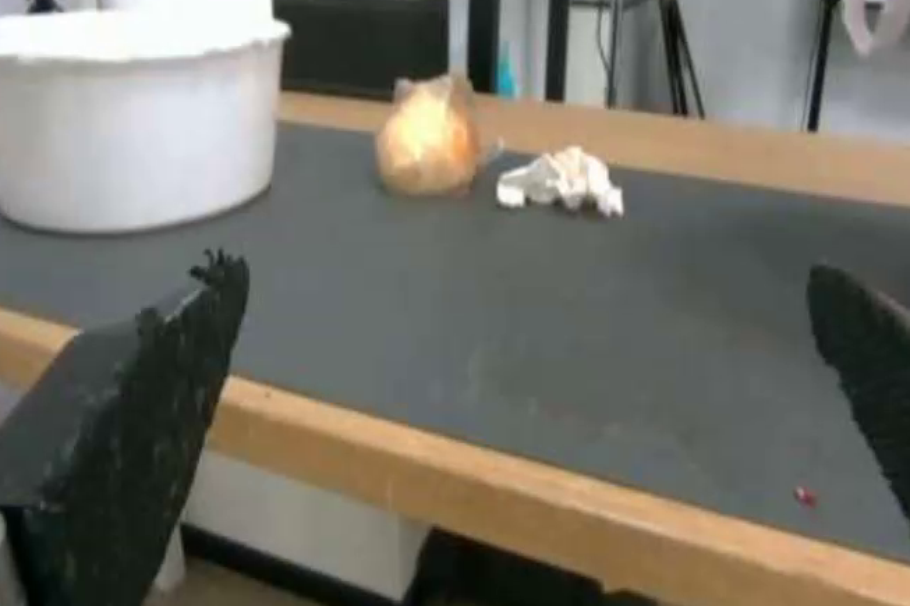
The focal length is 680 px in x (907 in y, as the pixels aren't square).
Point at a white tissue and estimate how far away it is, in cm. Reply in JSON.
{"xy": [570, 177], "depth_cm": 52.2}
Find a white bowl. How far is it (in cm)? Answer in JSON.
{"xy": [124, 121], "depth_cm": 41.7}
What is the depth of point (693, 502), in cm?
25.6
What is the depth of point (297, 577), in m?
1.320
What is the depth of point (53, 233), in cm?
45.2
